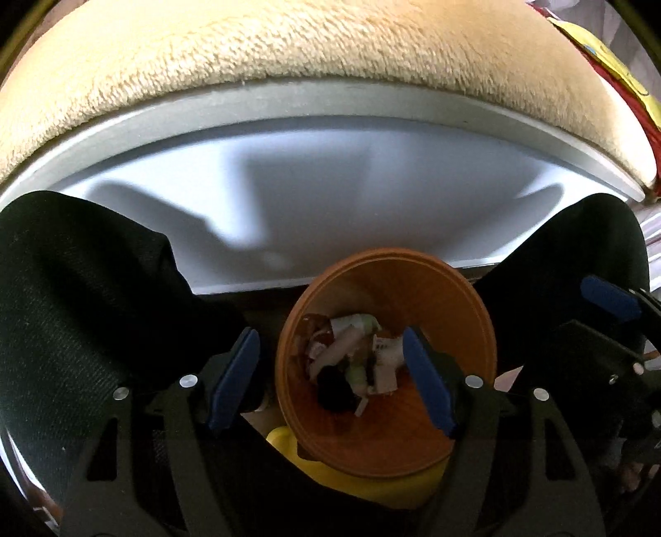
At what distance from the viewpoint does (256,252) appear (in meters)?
0.288

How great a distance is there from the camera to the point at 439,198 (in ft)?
0.718

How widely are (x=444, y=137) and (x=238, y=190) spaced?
14.8cm

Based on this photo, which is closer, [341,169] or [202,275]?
[341,169]

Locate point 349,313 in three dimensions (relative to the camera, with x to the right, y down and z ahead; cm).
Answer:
(3.1, 8.1, 45.2)

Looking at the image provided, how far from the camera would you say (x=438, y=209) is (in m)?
0.241

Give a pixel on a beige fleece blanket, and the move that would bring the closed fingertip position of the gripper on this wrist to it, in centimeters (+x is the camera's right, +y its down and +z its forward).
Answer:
[289, 62], offset (-1.5, -10.6, -6.5)

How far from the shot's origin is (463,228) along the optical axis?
0.298 meters

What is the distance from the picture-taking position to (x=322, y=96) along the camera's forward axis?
3.52 inches

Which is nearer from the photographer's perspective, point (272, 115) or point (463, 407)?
point (463, 407)

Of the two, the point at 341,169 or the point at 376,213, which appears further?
the point at 376,213

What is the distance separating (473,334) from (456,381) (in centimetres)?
24.1

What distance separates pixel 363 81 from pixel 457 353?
1.094 ft

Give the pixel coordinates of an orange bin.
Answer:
(412,430)

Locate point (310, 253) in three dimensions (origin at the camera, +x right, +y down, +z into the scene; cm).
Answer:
(-2.7, -1.8, 31.6)

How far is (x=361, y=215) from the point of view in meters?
0.236

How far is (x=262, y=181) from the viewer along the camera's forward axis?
0.169 m

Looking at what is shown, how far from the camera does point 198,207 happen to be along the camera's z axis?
182 millimetres

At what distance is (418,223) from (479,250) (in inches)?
8.35
